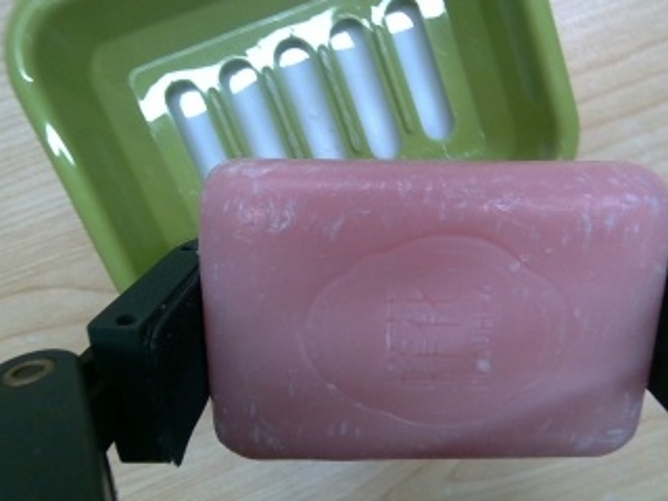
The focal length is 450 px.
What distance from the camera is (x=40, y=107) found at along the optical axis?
11.5 centimetres

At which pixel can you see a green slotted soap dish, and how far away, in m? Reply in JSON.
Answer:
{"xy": [97, 126], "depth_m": 0.130}

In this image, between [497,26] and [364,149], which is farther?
[364,149]

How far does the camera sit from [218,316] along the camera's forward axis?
0.07 m

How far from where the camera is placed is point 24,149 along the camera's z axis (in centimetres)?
15.3

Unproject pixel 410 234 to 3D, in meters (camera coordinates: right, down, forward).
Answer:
(0.011, -0.002, 0.066)

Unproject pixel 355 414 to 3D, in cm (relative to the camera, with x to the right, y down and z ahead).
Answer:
(0.4, 2.7, 7.3)

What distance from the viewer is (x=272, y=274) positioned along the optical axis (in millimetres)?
69

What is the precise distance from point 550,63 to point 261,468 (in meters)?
0.17

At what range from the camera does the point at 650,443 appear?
0.560ft

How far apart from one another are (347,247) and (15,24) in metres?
0.10

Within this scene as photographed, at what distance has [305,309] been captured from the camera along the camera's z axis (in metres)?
0.07

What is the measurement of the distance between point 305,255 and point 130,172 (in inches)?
3.57

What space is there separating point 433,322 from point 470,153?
3.53 inches

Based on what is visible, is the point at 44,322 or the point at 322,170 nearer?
the point at 322,170

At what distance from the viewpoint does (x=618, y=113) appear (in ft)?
0.48

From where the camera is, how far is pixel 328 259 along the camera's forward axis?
6.8cm

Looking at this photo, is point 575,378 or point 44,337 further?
point 44,337
